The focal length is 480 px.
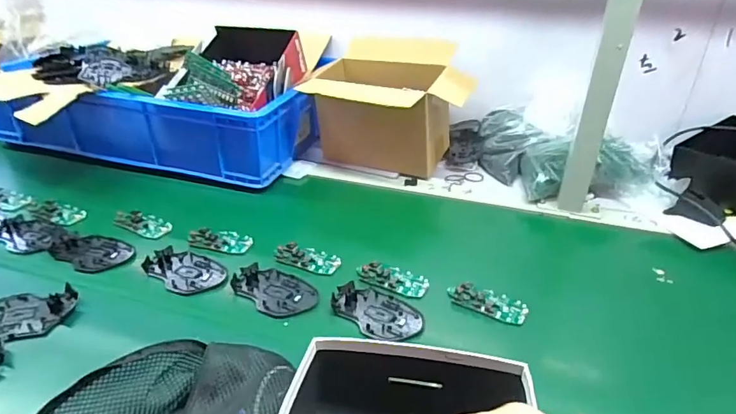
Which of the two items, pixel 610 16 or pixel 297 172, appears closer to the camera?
pixel 610 16

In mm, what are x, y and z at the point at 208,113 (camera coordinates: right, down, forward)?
(-269, -157, 808)

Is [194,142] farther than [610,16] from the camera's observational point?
Yes

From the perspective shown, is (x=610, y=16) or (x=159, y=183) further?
(x=159, y=183)

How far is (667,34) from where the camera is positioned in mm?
865

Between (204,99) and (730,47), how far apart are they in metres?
0.910

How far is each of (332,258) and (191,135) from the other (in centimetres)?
36.4

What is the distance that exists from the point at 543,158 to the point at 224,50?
2.179 feet

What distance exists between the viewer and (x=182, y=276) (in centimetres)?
64.5

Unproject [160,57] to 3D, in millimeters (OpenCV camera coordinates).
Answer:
(-444, -320, 1031)

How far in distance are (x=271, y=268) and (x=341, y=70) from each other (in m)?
0.486

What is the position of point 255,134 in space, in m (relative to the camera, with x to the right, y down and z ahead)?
(-0.185, -0.119, 0.792)

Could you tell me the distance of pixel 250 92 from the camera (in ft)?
2.901

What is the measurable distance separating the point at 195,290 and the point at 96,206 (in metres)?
0.304

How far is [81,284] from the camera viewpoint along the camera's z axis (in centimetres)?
61.2

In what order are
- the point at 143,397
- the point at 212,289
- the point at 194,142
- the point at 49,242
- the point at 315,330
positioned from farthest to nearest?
1. the point at 194,142
2. the point at 49,242
3. the point at 212,289
4. the point at 315,330
5. the point at 143,397

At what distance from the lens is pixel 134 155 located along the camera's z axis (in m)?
0.999

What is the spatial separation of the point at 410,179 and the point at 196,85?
0.404m

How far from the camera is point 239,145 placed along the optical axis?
818mm

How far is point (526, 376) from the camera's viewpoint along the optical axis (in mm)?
399

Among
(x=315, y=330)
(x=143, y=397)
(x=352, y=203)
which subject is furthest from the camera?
(x=352, y=203)

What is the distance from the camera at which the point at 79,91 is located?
818 mm

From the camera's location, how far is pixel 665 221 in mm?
773
